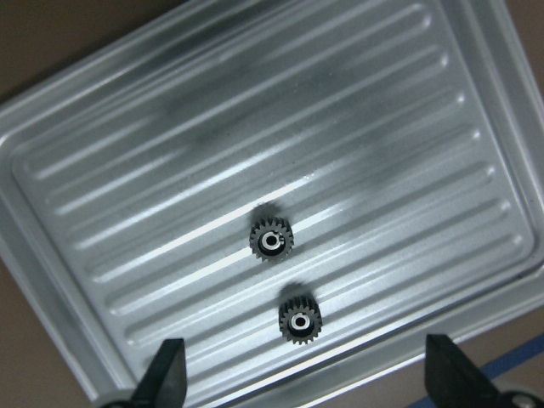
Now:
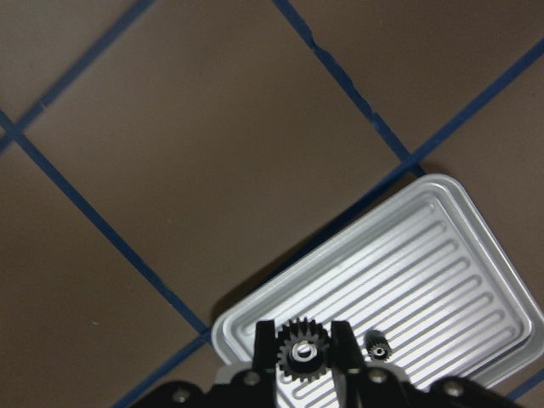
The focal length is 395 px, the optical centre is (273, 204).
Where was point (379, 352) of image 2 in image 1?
[271, 245]
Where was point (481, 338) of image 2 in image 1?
[460, 252]
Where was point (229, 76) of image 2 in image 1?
out of view
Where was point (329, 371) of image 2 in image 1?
on the gripper
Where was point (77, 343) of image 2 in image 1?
out of view
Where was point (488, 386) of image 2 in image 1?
[458, 340]
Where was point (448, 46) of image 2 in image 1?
out of view
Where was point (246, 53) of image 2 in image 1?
out of view
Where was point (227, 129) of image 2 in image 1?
out of view
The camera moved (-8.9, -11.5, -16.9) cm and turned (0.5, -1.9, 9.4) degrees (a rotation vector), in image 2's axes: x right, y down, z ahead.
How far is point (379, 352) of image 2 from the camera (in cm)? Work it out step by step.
Match in image 1: (271, 245)
Lens distortion: small
Without the rotation = (271, 245) rotated by (-0.5, 1.9, -9.4) degrees = (291, 247)
Disparity in y = 247 - 352 = -105 px
Pixels from centre = 247 - 204 = 43 px
Depth = (focal length × move down - pixels from centre × move ahead) / disparity = (395 × (-11.5) - 43 × (-16.9)) / (-105) = (-4542.5 - (-726.7)) / (-105) = -3815.8 / (-105) = 36.3 cm
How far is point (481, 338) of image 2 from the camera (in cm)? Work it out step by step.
Match in image 1: (460, 252)
Lens distortion: small
Without the rotation = (460, 252) rotated by (-0.5, 1.9, -9.4) degrees = (482, 223)
Disparity in y = 223 - 338 = -115 px
Pixels from centre = 223 - 204 = 19 px
Depth = (focal length × move down - pixels from centre × move ahead) / disparity = (395 × (-11.5) - 19 × (-16.9)) / (-115) = (-4542.5 - (-321.1)) / (-115) = -4221.4 / (-115) = 36.7 cm
